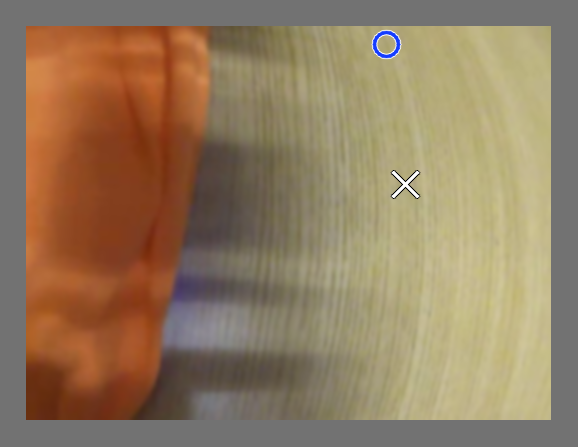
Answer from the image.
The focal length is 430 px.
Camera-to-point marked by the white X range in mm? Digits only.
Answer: 175
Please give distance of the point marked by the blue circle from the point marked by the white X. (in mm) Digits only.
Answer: 84
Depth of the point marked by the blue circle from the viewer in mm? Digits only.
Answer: 195
